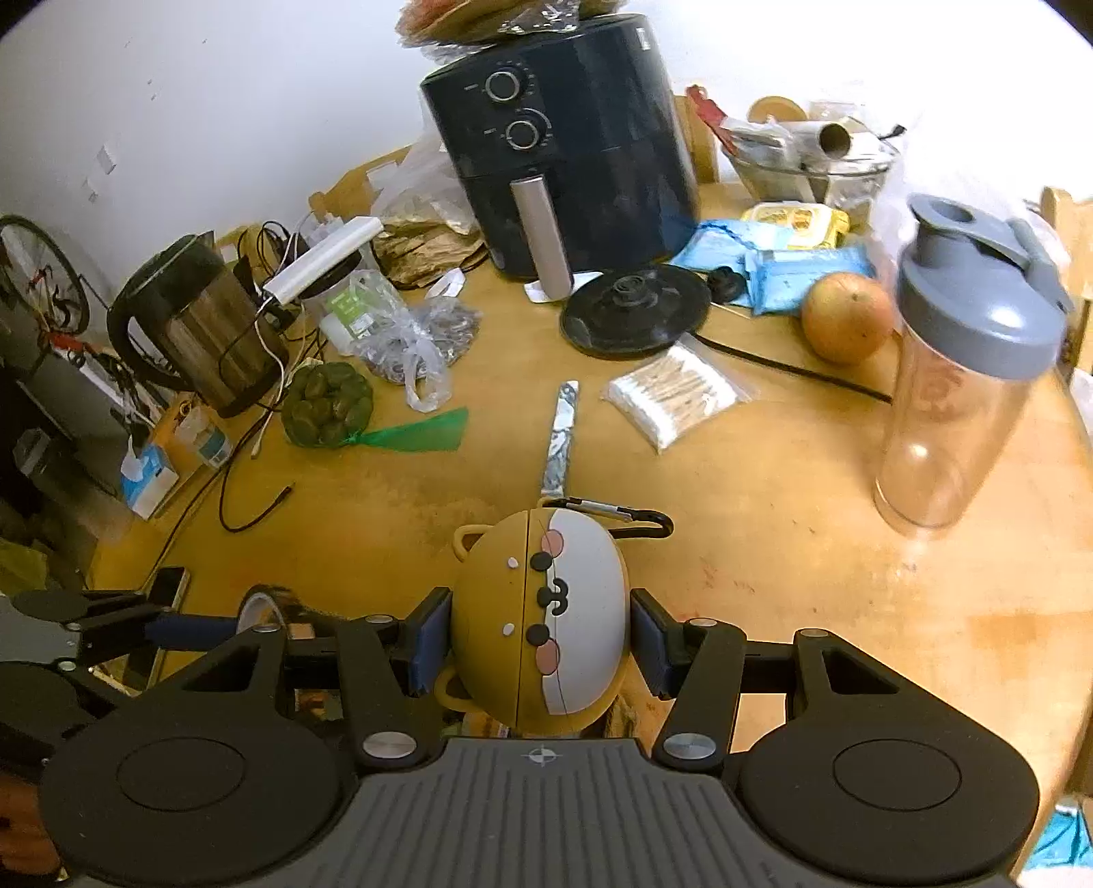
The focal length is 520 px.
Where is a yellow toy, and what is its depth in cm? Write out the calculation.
Location: (540, 596)
Endpoints: (452, 600), (628, 630)
Size in the image = √((628 - 452)² + (630 - 600)²) = 179 px
True size ≈ 4.2 cm
Distance from the camera = focal length × true size / size in the image = 520 × 4.2 / 179 = 12.2 cm
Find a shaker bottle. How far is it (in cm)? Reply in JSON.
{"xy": [962, 421], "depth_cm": 16.7}
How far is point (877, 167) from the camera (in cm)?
32.7
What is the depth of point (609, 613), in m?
0.114
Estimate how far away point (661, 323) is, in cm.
42.5
